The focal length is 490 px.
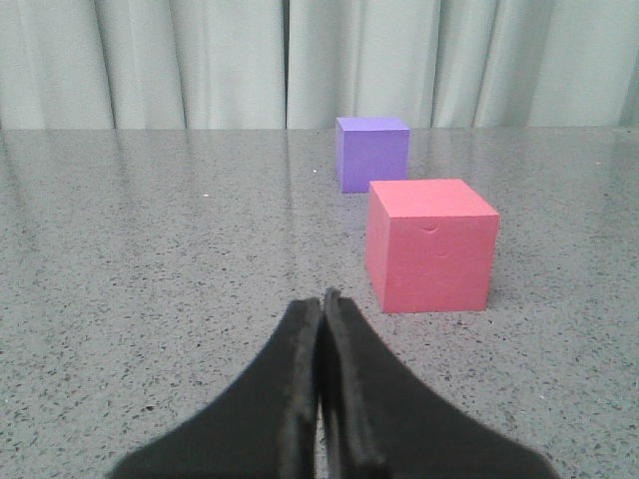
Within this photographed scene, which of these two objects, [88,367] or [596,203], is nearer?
[88,367]

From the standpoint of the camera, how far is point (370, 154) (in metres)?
0.450

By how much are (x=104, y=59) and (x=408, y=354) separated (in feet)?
1.993

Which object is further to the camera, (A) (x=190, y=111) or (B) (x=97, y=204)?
(A) (x=190, y=111)

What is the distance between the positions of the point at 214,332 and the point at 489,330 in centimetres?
14.8

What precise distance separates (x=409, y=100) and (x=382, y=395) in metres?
0.676

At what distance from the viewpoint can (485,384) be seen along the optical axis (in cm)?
22.8

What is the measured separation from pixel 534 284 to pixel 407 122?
17.88 inches

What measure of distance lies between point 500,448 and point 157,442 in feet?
0.142

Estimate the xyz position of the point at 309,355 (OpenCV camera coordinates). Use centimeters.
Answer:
(-0.2, 2.6, 9.1)

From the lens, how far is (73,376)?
0.759 ft

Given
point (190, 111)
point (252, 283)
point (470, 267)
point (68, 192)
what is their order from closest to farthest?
point (470, 267), point (252, 283), point (68, 192), point (190, 111)

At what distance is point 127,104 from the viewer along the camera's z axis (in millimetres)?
694

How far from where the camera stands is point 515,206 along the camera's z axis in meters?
0.436

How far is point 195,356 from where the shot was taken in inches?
9.63

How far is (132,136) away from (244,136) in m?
0.151

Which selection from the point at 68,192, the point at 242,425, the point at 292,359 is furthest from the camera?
the point at 68,192

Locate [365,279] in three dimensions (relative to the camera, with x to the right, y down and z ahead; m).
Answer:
(0.029, 0.040, 0.313)

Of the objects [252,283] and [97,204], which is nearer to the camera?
[252,283]

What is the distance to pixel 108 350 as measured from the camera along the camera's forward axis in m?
0.249

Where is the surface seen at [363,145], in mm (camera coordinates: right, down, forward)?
(40, -66, 447)

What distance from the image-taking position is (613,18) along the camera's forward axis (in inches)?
27.05

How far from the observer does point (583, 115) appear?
29.33 inches
